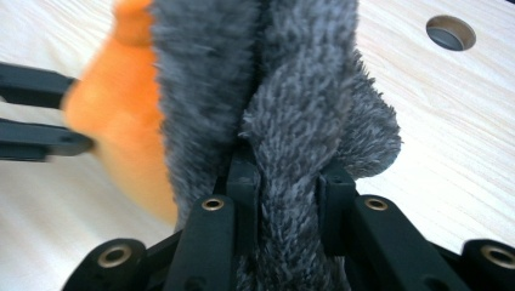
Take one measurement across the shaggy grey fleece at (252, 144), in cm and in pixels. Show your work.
Physical size ≈ 8.8 cm
Opposite edges: (165, 144), (400, 144)
Apparent size = 400 - 165 = 235 px
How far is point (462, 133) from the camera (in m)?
0.23
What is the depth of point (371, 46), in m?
0.26
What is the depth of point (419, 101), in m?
0.24
